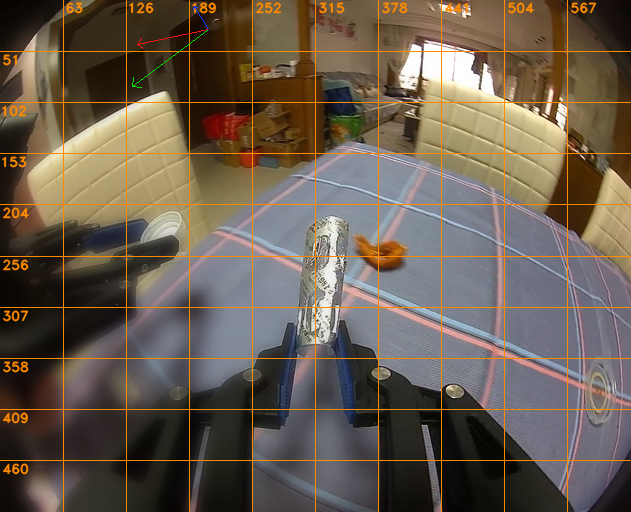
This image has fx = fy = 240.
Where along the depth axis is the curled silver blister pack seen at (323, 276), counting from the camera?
115 mm
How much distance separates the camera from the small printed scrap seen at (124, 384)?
149 mm
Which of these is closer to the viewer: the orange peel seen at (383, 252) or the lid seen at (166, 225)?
the lid
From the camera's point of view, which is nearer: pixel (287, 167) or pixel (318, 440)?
pixel (318, 440)
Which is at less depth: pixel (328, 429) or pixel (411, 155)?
pixel (328, 429)
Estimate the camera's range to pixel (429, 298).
212 mm
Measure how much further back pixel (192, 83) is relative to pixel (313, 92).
626 mm
